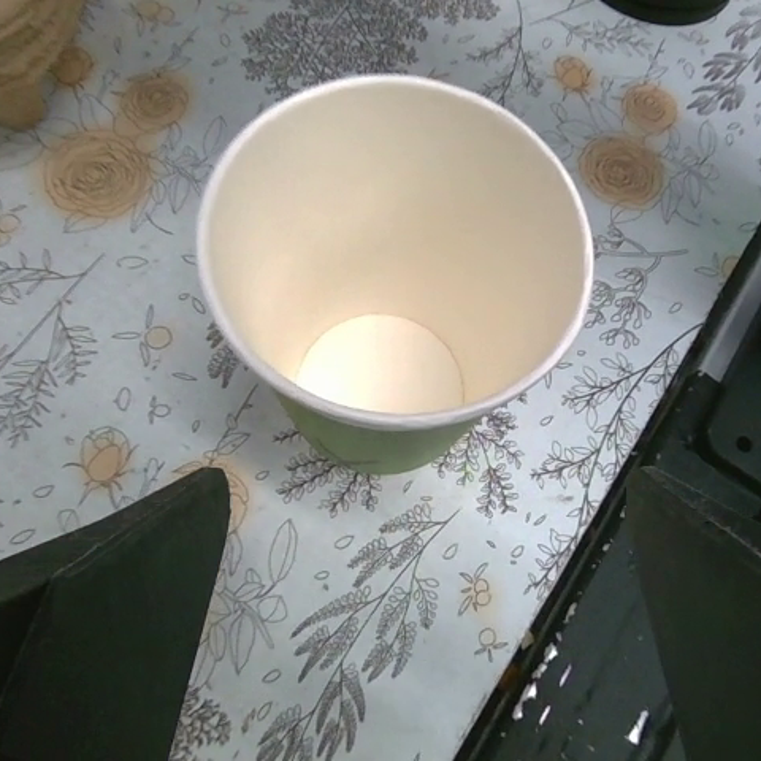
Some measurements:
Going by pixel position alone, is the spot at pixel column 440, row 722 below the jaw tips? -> Yes.
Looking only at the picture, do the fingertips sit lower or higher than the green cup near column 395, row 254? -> Lower.
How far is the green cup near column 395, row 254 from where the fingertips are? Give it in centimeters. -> 9 centimeters.
